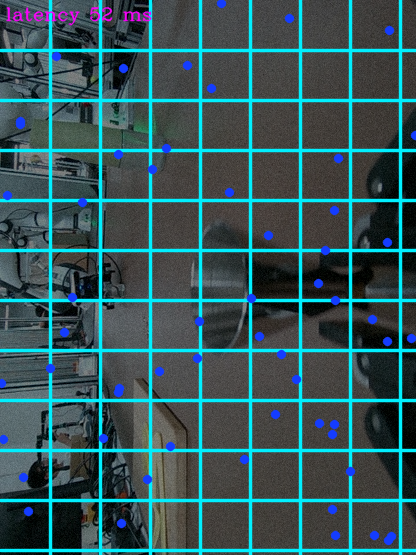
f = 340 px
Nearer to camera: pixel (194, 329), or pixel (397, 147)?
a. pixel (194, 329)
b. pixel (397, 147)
b
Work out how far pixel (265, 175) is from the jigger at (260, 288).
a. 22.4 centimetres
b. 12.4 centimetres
a
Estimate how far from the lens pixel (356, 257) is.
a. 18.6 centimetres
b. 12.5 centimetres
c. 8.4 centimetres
b
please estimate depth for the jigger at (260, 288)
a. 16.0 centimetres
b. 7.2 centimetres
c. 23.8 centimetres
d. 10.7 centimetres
d
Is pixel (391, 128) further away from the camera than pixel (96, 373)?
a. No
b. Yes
a
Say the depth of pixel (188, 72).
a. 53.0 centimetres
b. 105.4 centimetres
a
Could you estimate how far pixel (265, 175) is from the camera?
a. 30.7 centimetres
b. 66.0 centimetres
a
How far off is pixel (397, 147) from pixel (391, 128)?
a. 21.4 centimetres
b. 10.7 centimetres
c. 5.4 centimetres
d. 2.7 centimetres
b
